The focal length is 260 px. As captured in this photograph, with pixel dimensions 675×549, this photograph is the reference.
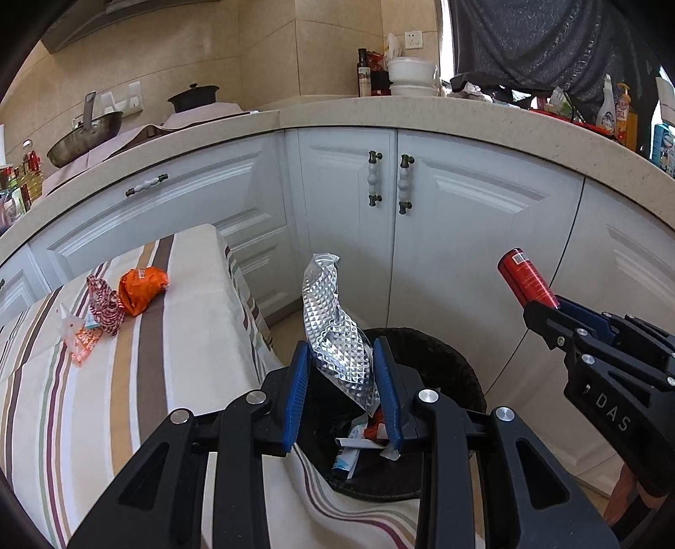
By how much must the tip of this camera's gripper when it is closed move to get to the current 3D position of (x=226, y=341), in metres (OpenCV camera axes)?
(-0.089, 0.010, 0.053)

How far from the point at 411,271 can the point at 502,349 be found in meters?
0.27

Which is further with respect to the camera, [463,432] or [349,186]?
[349,186]

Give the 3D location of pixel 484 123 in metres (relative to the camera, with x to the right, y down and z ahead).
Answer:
(0.203, -0.226, 0.272)

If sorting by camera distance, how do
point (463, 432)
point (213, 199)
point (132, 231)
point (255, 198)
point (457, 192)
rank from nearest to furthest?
point (463, 432)
point (457, 192)
point (132, 231)
point (213, 199)
point (255, 198)

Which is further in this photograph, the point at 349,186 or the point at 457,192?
the point at 349,186

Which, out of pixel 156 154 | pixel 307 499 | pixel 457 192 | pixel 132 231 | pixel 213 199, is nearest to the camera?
pixel 307 499

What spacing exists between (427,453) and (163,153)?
697mm

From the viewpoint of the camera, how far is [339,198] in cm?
63.0

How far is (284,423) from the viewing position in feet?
0.23

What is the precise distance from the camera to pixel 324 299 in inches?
5.07

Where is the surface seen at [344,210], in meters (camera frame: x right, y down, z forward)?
(0.009, -0.186, 0.637)

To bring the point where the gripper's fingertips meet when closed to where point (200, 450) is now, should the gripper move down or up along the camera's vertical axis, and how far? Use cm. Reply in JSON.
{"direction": "down", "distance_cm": 1.7}

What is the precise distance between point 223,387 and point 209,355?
0.109 feet

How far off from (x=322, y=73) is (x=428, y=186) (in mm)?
652

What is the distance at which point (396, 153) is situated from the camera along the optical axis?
0.45m

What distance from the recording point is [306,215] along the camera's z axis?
0.78 m

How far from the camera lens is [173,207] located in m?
0.55

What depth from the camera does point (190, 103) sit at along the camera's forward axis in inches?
23.91

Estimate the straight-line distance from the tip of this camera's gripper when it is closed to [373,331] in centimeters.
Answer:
28.5

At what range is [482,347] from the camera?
0.49m

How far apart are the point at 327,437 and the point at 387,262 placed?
1.337 feet

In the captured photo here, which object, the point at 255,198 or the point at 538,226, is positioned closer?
the point at 538,226

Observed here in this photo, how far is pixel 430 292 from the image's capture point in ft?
1.80

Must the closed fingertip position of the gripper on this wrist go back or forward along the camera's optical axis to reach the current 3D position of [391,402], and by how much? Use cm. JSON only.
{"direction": "back", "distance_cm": 5.3}

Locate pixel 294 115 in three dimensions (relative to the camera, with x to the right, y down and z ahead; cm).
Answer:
(-12.3, -44.1, 56.7)

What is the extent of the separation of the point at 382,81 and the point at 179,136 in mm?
703
